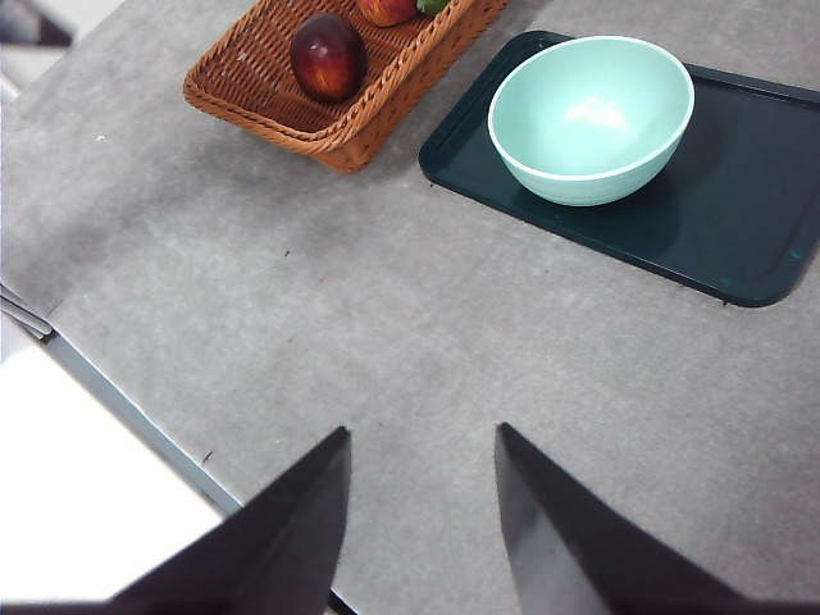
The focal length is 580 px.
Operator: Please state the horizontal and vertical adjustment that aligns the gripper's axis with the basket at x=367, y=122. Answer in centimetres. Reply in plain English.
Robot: About 3.8 cm left and 4.5 cm up.
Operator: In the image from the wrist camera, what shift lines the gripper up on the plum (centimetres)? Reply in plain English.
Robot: Just 7.1 cm left and 9.0 cm up.
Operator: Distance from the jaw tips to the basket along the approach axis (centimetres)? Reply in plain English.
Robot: 32.7 cm from the fingertips.
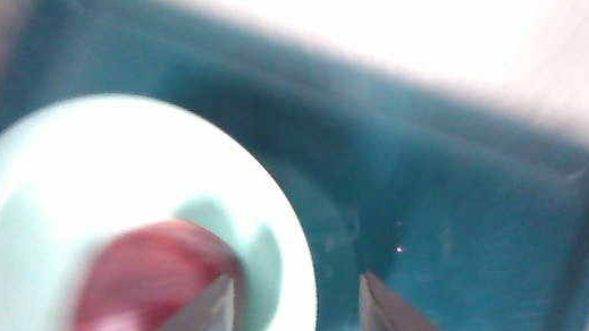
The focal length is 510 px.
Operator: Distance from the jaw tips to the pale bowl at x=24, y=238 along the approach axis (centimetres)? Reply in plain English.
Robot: 5.9 cm from the fingertips.
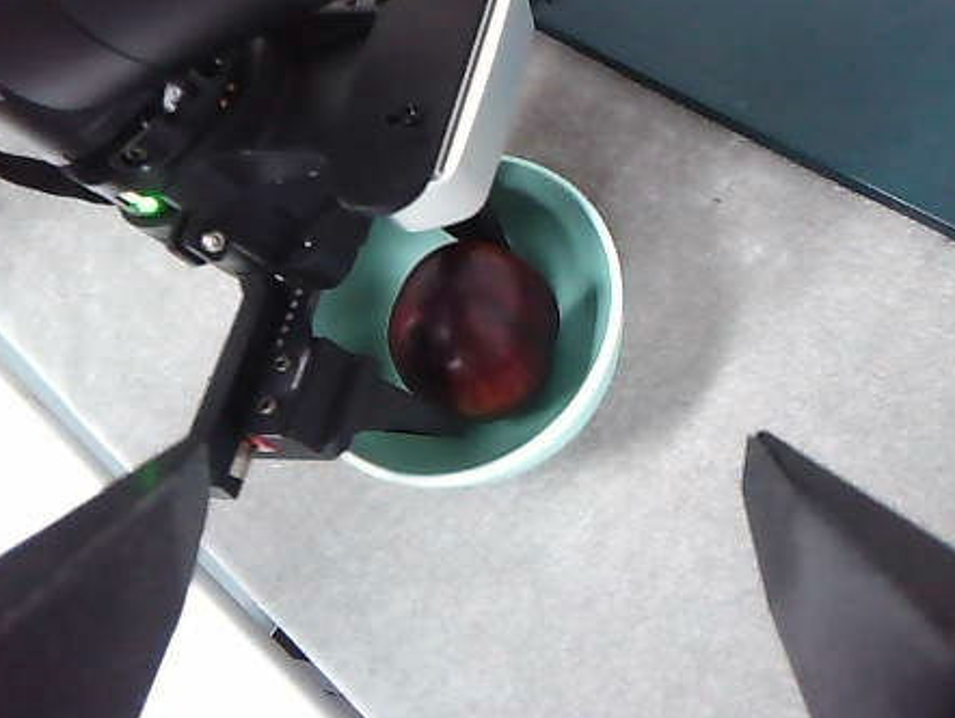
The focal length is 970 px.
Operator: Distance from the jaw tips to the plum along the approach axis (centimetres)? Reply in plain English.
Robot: 17.6 cm from the fingertips.
